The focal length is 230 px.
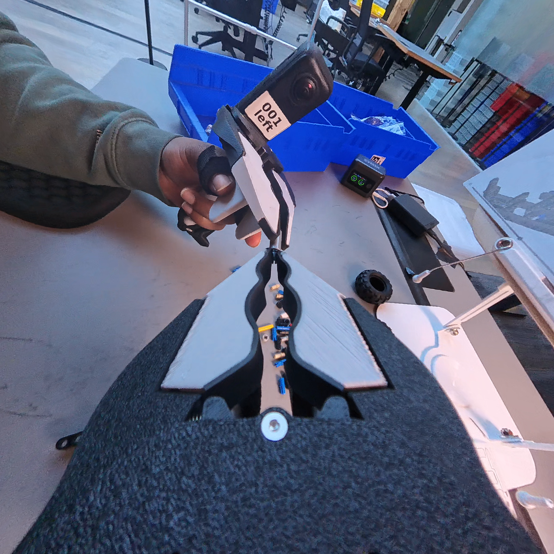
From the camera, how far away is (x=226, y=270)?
0.30 metres

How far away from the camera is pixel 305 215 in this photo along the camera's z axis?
42.2 centimetres

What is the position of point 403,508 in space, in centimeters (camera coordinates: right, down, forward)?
(2.2, 4.1, 4.1)

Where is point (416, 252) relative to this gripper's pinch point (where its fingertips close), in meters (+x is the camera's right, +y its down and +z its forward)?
(0.284, -0.035, 0.320)

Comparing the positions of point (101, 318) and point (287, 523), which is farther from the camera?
point (101, 318)

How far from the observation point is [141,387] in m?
0.06

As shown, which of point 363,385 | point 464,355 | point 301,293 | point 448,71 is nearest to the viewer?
point 363,385

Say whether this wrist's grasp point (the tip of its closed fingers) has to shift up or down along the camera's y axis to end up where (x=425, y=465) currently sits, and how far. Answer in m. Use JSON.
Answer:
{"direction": "down", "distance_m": 0.052}

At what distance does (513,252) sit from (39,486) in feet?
1.37

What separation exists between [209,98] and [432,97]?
6207 mm

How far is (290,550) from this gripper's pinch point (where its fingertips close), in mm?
129

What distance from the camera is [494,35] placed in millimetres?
3664

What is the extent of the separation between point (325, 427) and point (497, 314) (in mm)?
2239

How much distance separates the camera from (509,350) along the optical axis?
396mm

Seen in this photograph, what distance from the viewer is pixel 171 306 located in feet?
0.83

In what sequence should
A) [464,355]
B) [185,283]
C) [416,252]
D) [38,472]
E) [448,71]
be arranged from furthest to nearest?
[448,71], [416,252], [464,355], [185,283], [38,472]

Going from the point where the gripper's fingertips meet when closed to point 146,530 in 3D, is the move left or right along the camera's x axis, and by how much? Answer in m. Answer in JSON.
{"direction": "left", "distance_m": 0.022}

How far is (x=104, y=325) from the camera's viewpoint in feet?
0.73

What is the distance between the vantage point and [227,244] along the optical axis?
0.33m

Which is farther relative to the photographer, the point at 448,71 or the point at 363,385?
the point at 448,71

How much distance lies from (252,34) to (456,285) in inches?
122.97

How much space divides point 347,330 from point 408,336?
31.0 centimetres

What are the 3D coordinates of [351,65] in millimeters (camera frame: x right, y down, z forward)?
(873, -2469, 2719)

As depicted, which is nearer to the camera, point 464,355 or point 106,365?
point 106,365

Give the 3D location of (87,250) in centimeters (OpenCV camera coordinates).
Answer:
(-21.1, -3.0, 25.8)

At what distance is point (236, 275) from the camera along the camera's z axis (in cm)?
11.0

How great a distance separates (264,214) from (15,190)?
0.961 ft
